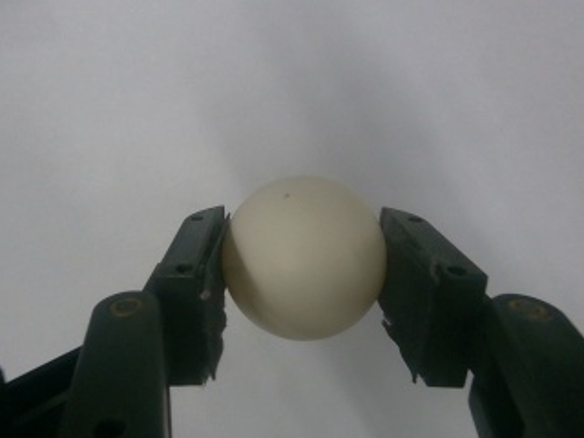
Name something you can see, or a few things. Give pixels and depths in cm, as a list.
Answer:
- cream-white ball (305, 256): 7.2 cm

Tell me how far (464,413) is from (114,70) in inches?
9.98

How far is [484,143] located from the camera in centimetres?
21.9

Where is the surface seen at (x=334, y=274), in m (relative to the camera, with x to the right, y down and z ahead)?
(0.008, 0.010, 0.073)

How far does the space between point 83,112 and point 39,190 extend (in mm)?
47

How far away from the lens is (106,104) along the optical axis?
0.202 meters

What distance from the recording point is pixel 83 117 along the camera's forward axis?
0.658ft

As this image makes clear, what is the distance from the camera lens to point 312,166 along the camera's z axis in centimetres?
20.9

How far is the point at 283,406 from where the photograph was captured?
197 mm

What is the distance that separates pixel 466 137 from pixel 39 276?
234 millimetres

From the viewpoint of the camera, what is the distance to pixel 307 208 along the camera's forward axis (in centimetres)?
7.6

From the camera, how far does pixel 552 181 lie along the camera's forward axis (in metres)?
0.221

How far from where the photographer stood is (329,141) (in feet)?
0.694

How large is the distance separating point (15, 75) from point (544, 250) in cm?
29.4

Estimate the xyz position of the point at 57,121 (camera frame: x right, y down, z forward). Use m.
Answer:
(-0.124, -0.052, 0.199)

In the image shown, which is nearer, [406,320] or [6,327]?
[406,320]

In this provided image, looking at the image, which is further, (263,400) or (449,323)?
(263,400)

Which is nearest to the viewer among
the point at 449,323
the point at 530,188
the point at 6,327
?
the point at 449,323
